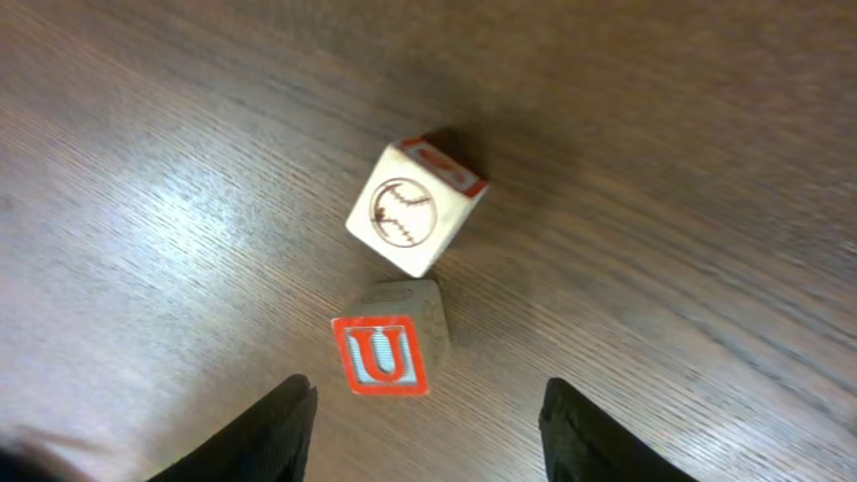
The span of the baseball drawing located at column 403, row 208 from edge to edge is 2.0 centimetres.
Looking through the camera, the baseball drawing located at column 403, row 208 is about 12.9 centimetres away.
